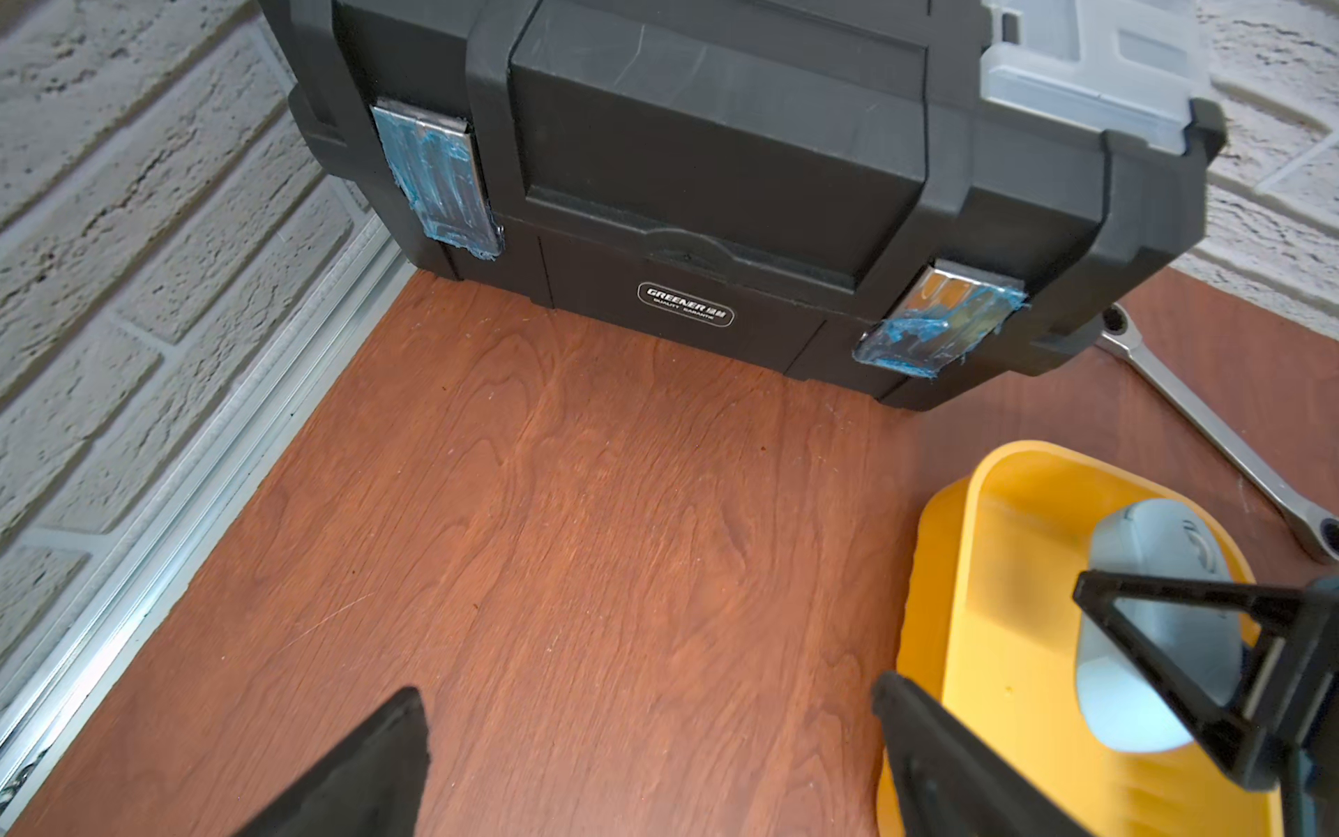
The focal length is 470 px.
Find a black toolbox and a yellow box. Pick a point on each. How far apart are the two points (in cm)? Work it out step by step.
Black toolbox: at (727, 167), depth ≈ 19.9 cm
Yellow box: at (1006, 527), depth ≈ 31.6 cm
Gap across the image ≈ 26.5 cm
Depth gap = 31.6 - 19.9 = 11.7 cm
Distance = √(gap across the image² + depth gap²) = √(26.5² + 11.7²) = 29.0 cm
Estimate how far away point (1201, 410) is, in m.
0.363
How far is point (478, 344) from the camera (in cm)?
33.1
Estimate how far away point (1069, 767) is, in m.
0.272
